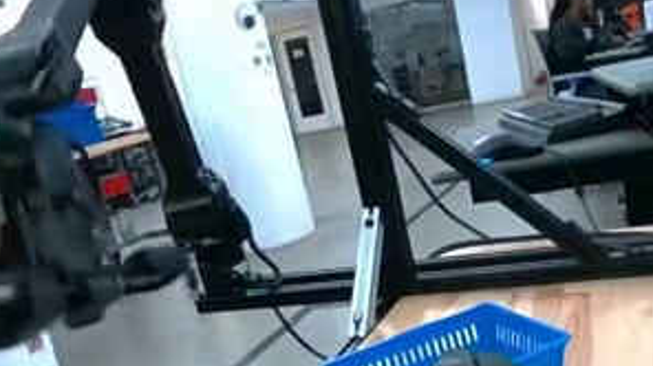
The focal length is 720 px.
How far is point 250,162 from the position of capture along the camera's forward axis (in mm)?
3976

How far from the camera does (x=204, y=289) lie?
0.94m

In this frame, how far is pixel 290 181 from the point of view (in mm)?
4041

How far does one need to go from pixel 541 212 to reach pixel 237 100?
3.30 m

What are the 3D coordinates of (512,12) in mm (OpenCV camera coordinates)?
(1208, -1093, 4621)

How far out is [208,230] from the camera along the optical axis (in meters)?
0.93

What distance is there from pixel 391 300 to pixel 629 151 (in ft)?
1.78

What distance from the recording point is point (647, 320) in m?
0.59

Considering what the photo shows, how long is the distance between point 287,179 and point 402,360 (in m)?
3.51

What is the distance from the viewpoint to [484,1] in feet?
15.24

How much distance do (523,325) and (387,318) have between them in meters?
0.27

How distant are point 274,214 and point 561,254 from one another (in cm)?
329.3

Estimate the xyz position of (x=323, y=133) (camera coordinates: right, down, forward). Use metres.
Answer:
(-0.006, -0.300, 4.561)

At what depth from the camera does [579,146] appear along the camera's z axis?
116.3 cm

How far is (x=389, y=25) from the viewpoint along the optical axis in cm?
475.4

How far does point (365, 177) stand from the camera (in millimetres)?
809

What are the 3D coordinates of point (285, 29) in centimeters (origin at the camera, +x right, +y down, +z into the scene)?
(-24.2, -96.4, 473.9)
